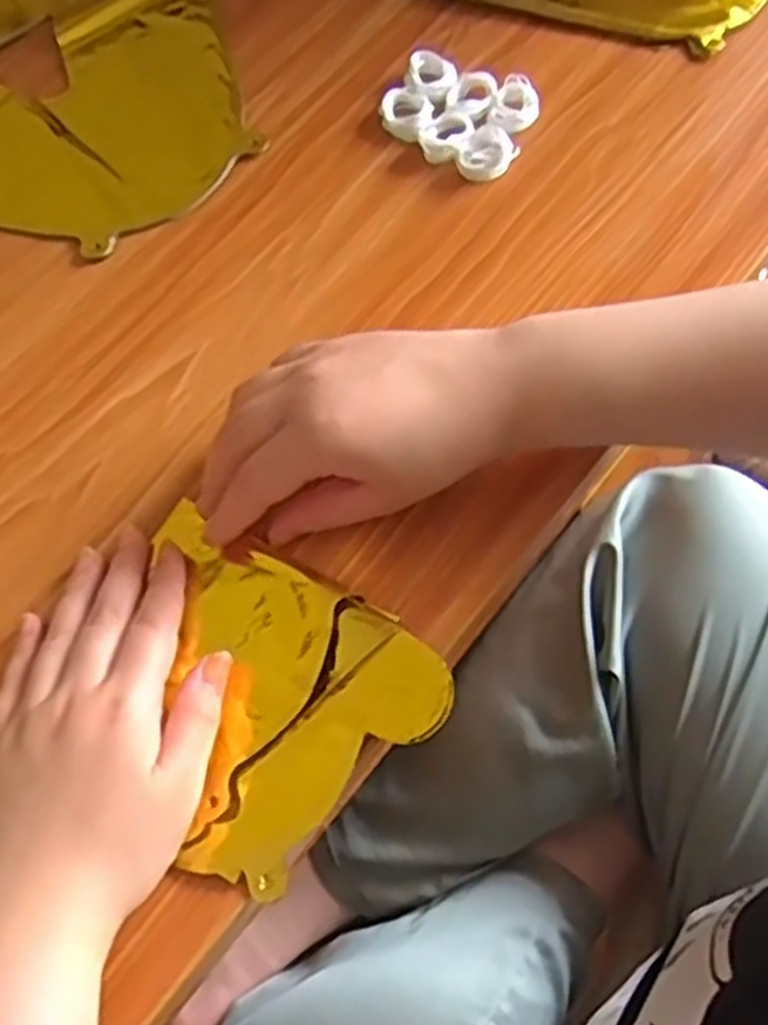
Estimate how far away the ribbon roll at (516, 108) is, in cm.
52.2
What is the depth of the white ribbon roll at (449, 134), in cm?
51.6
